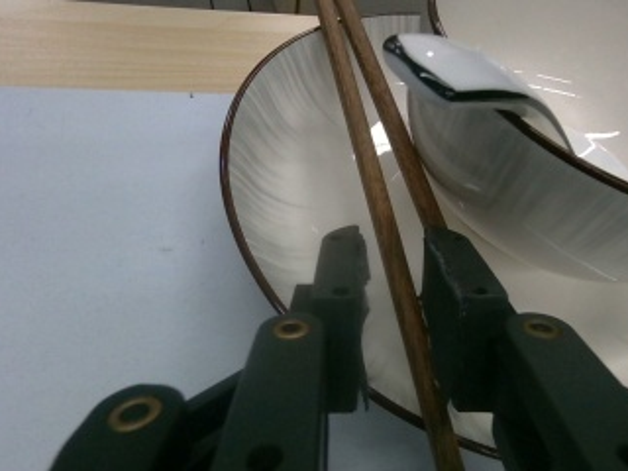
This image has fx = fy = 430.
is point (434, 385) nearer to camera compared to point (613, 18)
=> yes
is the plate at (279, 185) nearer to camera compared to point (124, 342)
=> no
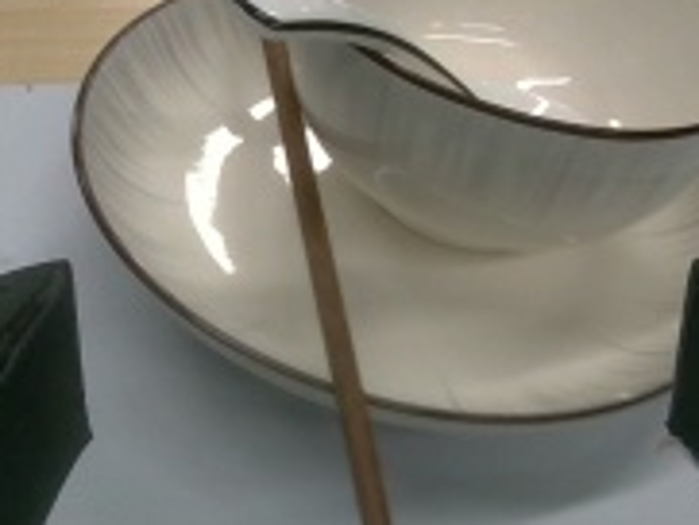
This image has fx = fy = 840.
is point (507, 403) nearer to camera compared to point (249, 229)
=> yes
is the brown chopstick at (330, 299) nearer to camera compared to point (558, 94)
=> yes
